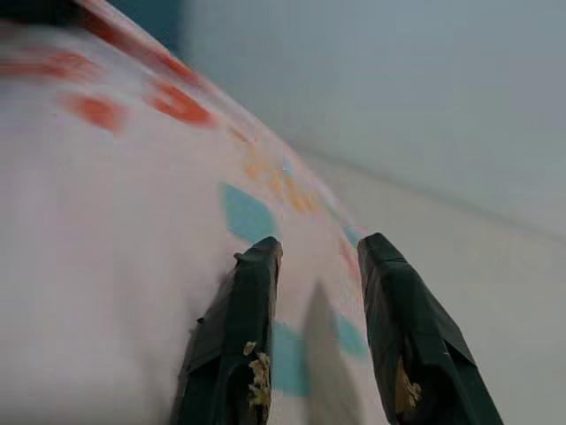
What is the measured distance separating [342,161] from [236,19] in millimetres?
437

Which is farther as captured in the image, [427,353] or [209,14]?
[209,14]

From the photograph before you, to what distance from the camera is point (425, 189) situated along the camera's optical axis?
849 millimetres

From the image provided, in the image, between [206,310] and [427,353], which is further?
[206,310]

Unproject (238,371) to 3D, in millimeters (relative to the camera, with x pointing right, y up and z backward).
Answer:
(-8, -29, -64)

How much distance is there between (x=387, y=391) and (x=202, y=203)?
0.073m

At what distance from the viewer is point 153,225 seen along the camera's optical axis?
0.305 ft

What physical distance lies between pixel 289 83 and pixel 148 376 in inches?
34.67

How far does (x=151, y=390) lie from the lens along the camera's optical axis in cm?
6.8

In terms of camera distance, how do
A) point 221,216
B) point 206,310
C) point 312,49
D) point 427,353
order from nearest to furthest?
1. point 427,353
2. point 206,310
3. point 221,216
4. point 312,49

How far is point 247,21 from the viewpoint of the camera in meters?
0.877

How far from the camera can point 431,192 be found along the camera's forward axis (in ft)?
2.780

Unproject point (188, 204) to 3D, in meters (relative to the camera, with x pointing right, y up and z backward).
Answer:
(-0.029, 0.001, -0.109)

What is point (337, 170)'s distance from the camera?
88.9cm

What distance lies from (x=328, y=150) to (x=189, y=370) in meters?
0.855

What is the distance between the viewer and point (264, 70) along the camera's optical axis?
89.5cm

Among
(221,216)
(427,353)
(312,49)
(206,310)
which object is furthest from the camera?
(312,49)

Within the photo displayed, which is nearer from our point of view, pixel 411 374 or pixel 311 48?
pixel 411 374

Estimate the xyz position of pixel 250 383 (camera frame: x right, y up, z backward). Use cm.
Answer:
(-0.6, -3.3, -6.6)

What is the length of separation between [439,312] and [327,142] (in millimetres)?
835

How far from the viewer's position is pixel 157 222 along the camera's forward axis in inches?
3.72

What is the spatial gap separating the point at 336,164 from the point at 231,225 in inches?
31.55

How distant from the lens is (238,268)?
3.30 inches
